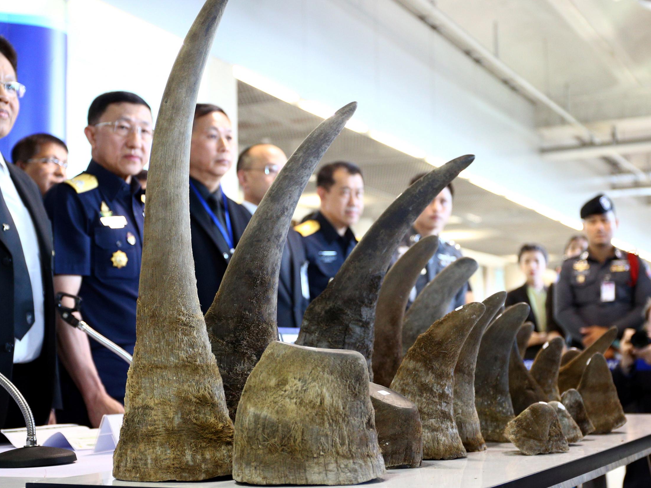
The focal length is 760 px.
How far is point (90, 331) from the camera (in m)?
1.482
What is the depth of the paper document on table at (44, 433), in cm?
131.0
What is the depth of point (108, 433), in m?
1.252
